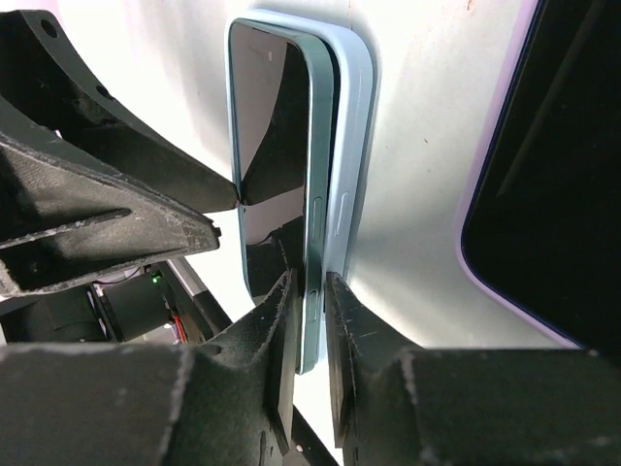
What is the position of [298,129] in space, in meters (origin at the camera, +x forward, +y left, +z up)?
(0.118, 0.005, 0.033)

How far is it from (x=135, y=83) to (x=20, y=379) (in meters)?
0.325

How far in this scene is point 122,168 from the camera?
0.591 ft

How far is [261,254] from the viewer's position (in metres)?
0.179

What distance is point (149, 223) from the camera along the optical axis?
15.0 cm

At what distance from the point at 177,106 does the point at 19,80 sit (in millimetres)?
95

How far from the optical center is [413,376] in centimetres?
3.4

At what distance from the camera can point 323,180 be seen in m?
0.123

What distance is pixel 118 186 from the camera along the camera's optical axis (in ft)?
0.464

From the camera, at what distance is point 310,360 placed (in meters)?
0.169

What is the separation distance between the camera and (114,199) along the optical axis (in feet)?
0.473

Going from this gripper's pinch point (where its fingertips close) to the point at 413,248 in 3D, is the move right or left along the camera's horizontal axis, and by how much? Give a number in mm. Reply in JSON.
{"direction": "right", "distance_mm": 33}

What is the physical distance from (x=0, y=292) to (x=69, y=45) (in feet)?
0.379

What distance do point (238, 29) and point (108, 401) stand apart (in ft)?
0.457

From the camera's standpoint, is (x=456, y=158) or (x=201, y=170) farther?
(x=201, y=170)

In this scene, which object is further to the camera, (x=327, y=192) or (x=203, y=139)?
(x=203, y=139)

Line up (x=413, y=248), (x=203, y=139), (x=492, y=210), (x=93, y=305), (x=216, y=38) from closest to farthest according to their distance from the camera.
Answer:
(x=492, y=210) → (x=413, y=248) → (x=216, y=38) → (x=203, y=139) → (x=93, y=305)

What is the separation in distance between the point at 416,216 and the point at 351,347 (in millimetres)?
55

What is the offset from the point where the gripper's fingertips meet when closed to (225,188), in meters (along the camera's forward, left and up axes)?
(0.035, 0.042, 0.039)

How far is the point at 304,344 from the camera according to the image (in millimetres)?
160

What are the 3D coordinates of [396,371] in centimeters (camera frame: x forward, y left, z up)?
(3.8, -0.8, -1.4)

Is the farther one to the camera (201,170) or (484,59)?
(201,170)

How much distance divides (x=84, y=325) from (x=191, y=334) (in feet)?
0.335

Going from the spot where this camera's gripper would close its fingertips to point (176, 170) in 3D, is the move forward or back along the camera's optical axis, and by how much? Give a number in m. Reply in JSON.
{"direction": "forward", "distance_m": 0.031}

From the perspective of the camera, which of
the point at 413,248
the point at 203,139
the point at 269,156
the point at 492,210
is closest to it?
the point at 492,210

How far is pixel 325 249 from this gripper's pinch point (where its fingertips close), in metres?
0.017

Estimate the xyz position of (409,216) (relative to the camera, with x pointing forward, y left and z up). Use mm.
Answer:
(120, -30, 6)
